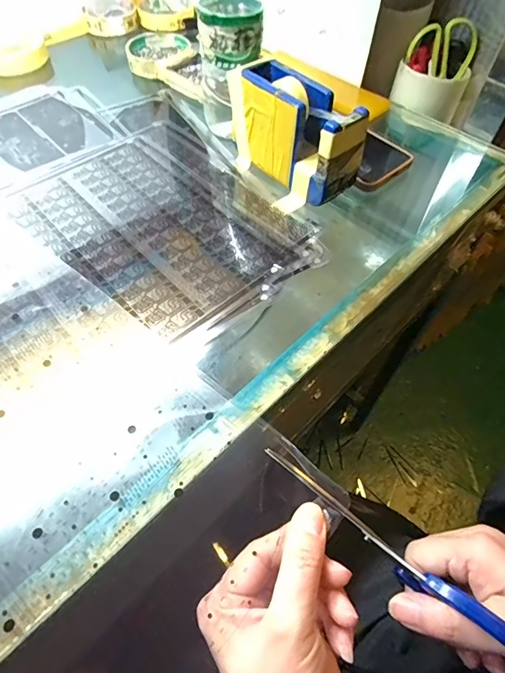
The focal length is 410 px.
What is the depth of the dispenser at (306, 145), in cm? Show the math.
Opposite edges: (284, 64), (285, 214)
True size ≈ 14.0 cm
Size in pixels = √((285 - 284)² + (214 - 64)²) = 150 px
Depth = focal length × true size / size in pixels = 410 × 14.0 / 150 = 38.3 cm
